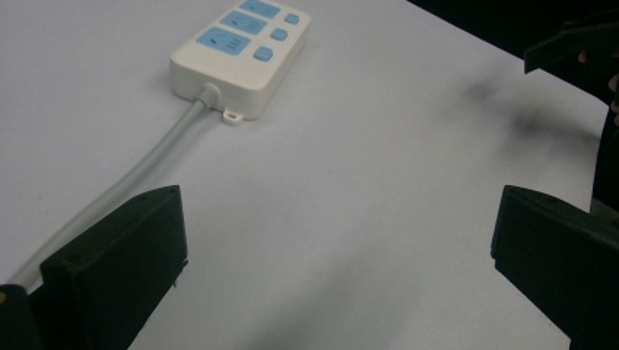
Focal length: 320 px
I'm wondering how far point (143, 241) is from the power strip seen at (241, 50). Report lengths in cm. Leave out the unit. 21.4
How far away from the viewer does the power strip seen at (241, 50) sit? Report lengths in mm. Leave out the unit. 248
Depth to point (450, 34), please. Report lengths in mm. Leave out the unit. 489
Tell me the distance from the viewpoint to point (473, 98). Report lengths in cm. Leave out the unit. 36.1
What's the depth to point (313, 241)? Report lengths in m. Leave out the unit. 0.184
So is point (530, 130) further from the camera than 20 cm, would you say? yes
